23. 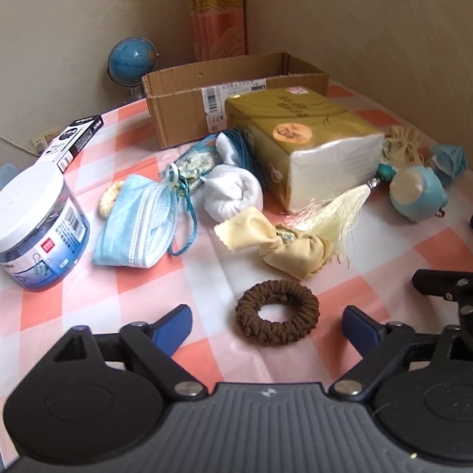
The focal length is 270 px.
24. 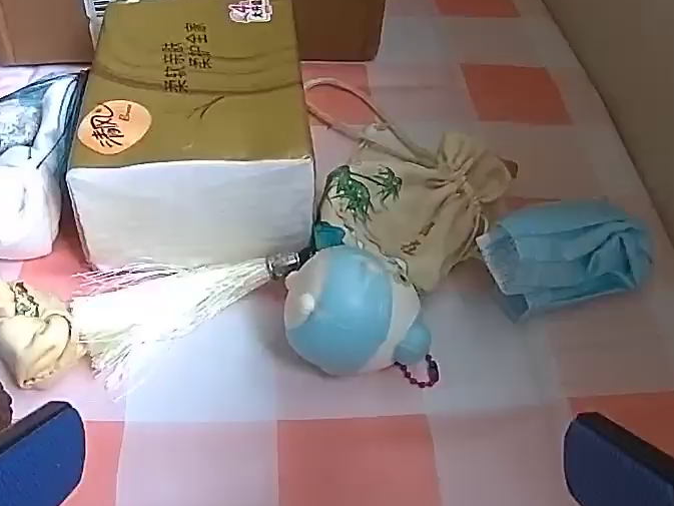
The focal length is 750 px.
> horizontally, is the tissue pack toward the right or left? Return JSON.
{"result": "left"}
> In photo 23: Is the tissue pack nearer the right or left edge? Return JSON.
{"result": "right"}
